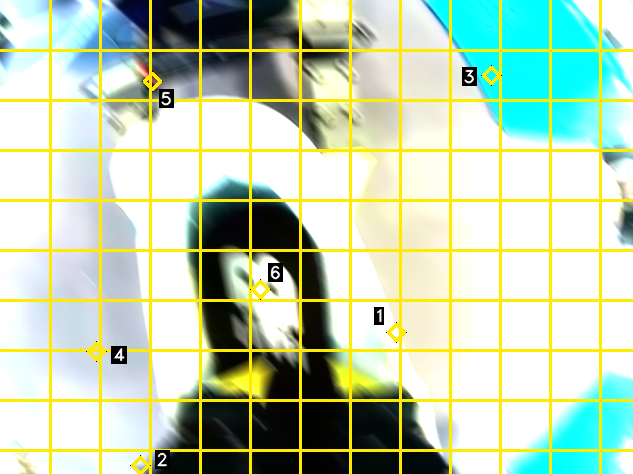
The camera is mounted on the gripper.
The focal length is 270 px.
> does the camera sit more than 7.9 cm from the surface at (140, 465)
yes
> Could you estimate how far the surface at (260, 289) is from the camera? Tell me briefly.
Maybe 10.9 cm.
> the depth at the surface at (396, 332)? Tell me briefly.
Roughly 16.4 cm from the viewpoint.
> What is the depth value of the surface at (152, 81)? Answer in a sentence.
I'd estimate 9.0 cm.
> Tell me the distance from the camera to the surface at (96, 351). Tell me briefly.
Roughly 13.2 cm.
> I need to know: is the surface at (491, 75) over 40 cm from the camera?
no
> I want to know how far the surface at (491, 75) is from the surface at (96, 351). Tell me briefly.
Somewhere around 40.7 cm.
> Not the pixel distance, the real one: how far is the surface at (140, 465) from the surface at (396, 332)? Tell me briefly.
About 24.4 cm.
